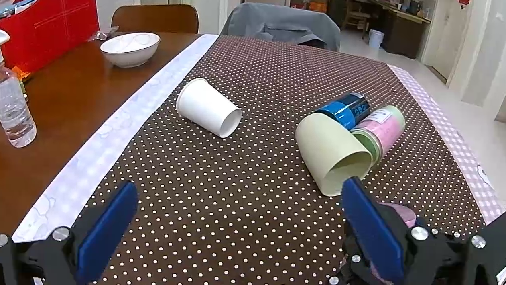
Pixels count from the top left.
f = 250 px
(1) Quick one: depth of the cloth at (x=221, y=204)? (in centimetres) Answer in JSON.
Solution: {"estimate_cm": 28.3}
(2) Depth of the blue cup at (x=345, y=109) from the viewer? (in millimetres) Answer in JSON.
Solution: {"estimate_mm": 364}
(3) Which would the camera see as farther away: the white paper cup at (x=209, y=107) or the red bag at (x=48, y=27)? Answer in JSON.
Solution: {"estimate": "red bag"}
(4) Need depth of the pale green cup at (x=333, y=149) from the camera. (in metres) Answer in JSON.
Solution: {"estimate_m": 0.276}
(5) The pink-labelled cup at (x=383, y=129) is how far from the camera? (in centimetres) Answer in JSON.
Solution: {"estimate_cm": 32.3}
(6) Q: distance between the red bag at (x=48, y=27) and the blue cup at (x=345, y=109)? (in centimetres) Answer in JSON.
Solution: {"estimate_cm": 85.1}
